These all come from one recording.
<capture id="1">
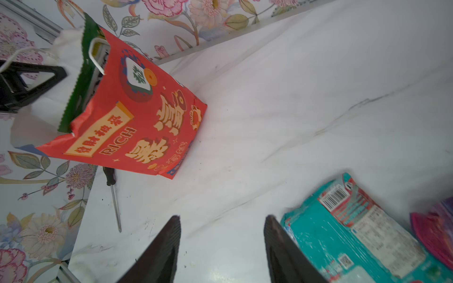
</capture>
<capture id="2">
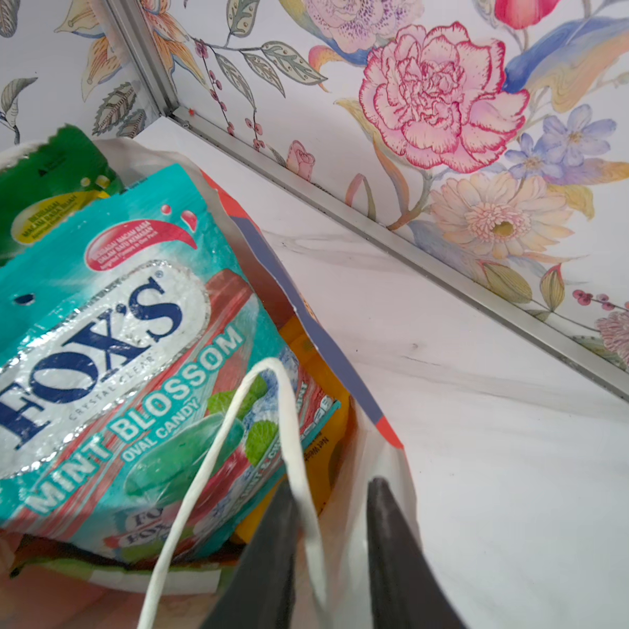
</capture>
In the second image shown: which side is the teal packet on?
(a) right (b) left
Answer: b
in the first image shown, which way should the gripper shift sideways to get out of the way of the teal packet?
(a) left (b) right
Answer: a
